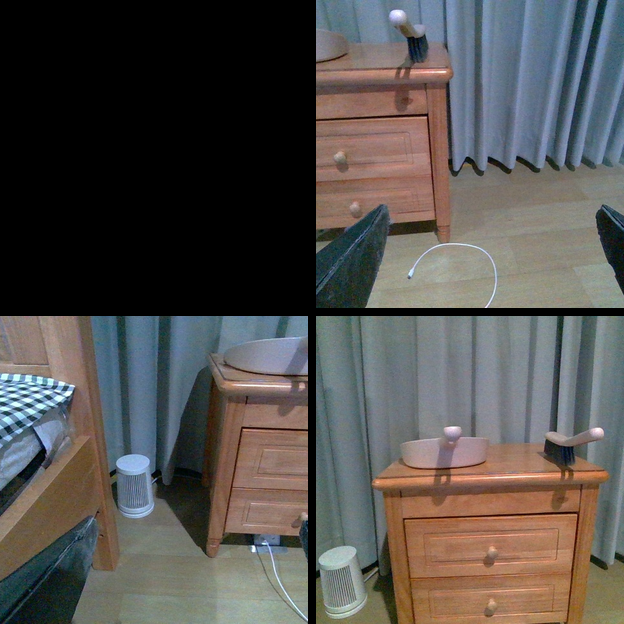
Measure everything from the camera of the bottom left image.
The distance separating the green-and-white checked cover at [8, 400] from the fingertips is 353 millimeters.
